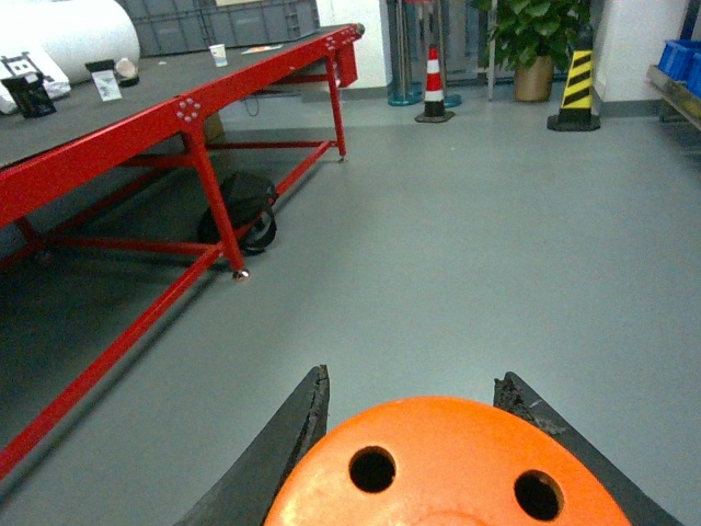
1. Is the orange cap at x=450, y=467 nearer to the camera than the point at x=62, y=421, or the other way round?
the orange cap at x=450, y=467
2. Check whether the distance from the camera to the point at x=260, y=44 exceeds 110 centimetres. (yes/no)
yes
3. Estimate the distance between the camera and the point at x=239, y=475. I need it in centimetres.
The point at x=239, y=475 sits about 7 centimetres away.
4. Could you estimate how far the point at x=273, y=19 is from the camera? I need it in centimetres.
That's 256 centimetres.
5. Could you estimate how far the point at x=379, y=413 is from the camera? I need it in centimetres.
Its depth is about 7 centimetres.
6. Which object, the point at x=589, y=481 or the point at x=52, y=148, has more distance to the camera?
The point at x=52, y=148 is further.
